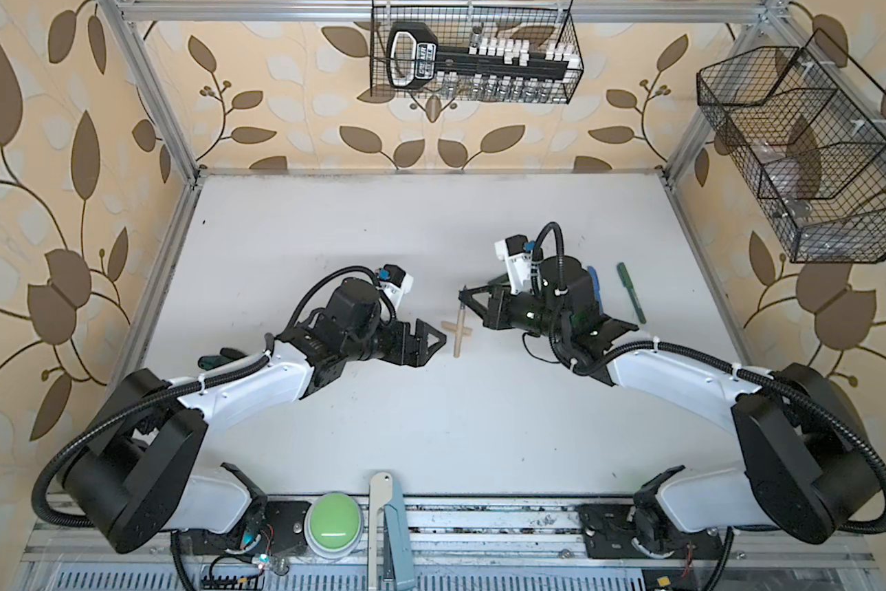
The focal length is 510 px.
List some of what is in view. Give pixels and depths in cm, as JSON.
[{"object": "green pen", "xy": [621, 268], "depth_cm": 104.6}, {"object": "green push button", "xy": [333, 523], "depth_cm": 73.8}, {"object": "beige blue handled tool", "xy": [386, 497], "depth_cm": 74.6}, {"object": "aluminium front rail", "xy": [452, 530], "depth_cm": 76.3}, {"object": "black socket holder tool", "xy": [414, 58], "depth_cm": 84.8}]
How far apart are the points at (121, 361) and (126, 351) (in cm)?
2.0
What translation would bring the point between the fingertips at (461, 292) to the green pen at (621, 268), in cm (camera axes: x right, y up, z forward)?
35.5, 2.2, 19.4
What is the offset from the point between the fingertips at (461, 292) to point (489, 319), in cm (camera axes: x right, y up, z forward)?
2.9, -2.8, -9.6
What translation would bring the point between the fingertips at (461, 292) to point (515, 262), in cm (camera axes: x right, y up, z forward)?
7.7, 5.5, -6.3
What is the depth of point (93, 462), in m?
0.45
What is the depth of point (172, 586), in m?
0.71
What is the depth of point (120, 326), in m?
1.00
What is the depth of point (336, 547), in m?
0.71
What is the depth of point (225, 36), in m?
1.00
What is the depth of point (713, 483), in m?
0.55
